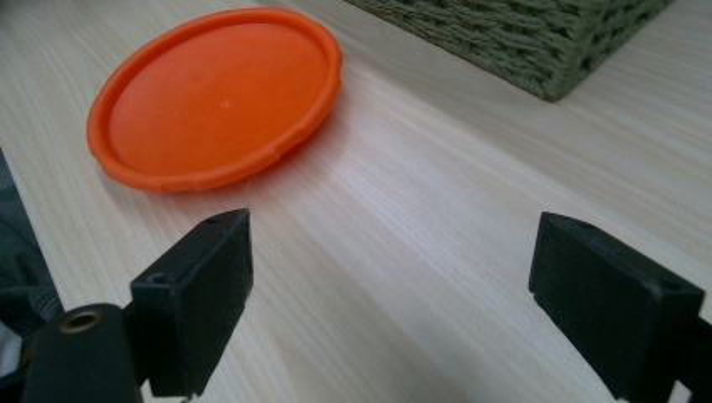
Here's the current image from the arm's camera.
How far is the plate at column 214, row 96 from where the picture was taken? In inches, please. Roughly is fine. Reply in plain English.
The depth is 9 inches.

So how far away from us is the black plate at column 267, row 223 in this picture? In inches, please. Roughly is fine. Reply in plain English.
I'd need a view that shows the black plate, and this one doesn't.

